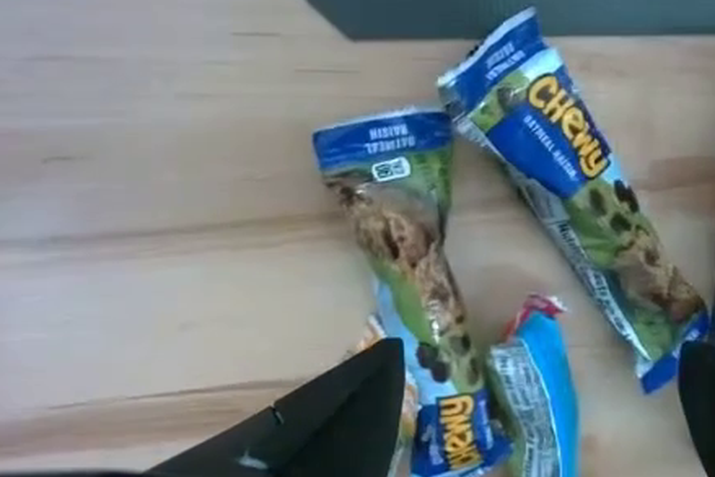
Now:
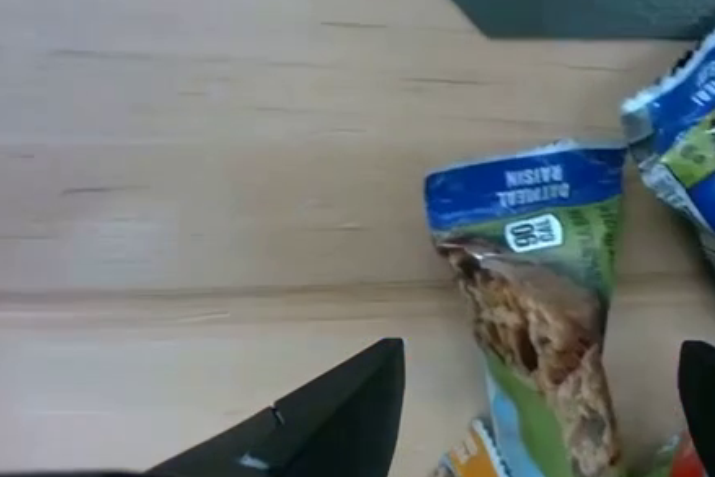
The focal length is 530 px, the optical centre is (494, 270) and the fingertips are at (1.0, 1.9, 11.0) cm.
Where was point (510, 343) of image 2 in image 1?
[380, 242]
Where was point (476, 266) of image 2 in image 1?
[353, 192]
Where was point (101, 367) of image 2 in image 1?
[82, 292]
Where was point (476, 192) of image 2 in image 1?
[349, 144]
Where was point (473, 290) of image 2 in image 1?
[352, 209]
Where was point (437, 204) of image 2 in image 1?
[322, 152]
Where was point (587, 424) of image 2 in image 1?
[436, 293]
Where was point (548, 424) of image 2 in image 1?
[411, 296]
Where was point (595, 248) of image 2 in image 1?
[434, 177]
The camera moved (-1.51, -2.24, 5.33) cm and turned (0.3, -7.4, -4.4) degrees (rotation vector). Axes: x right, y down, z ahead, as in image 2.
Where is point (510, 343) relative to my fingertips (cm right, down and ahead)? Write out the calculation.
Same point in image 1: (380, 242)
Lens distortion: small
With the camera's turn undone = (380, 242) rotated by (-0.3, 7.4, 4.4) degrees = (452, 239)
Shift in y = 239 - 343 = -104 px
Pixels from centre = 239 - 270 = -31 px
Depth = (focal length × move down - pixels from centre × move ahead) / shift = (530 × (-2.24) - (-31) × 5.33) / (-104) = (-1187.2 - (-165.23)) / (-104) = -1021.97 / (-104) = 9.8 cm
Right of the camera = (x - centre x) × depth / focal length = (510 - 494) × 9.8 / 530 = 0.3 cm
Down from the camera = (y - centre y) × depth / focal length = (343 - 270) × 9.8 / 530 = 1.3 cm
From the fingertips = (right, down, depth) - fingertips = (0.3, 1.3, 9.8) - (1.0, 1.9, 11.0) = (-0.7, -0.6, -1.2) cm
Is that point where the fingertips would close? yes
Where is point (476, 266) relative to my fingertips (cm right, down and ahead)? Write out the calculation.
Same point in image 1: (353, 192)
Lens distortion: small
With the camera's turn undone = (353, 192) rotated by (-0.3, 7.4, 4.4) degrees = (430, 189)
Shift in y = 189 - 266 = -77 px
Pixels from centre = 189 - 270 = -81 px
Depth = (focal length × move down - pixels from centre × move ahead) / shift = (530 × (-2.24) - (-81) × 5.33) / (-77) = (-1187.2 - (-431.73)) / (-77) = -755.47 / (-77) = 9.8 cm
Right of the camera = (x - centre x) × depth / focal length = (476 - 494) × 9.8 / 530 = -0.3 cm
Down from the camera = (y - centre y) × depth / focal length = (266 - 270) × 9.8 / 530 = -0.1 cm
From the fingertips = (right, down, depth) - fingertips = (-0.3, -0.1, 9.8) - (1.0, 1.9, 11.0) = (-1.3, -2.0, -1.2) cm
Is that point where the fingertips would close? no
